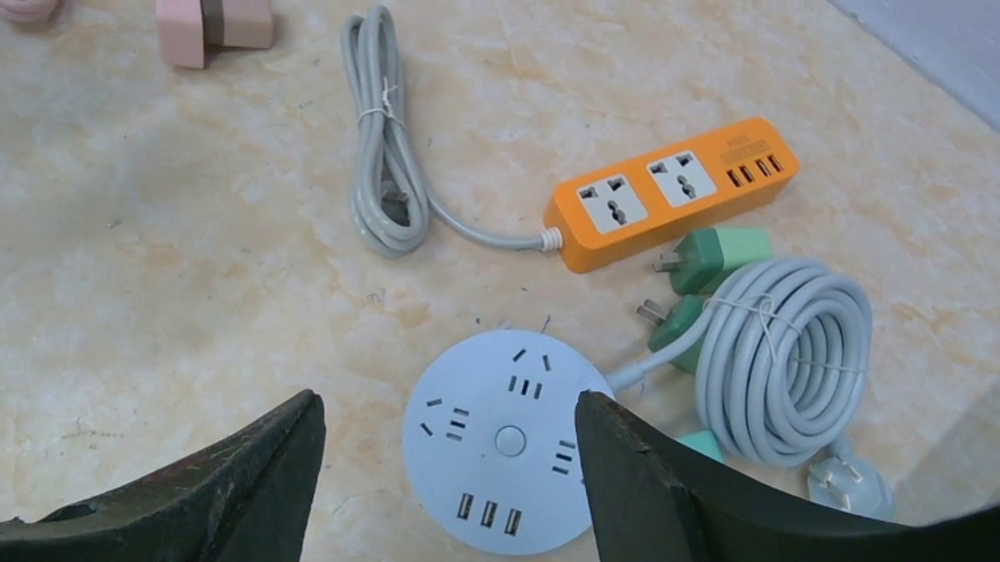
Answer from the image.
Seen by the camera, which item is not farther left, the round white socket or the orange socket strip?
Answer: the orange socket strip
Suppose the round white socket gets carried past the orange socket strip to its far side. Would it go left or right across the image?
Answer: right
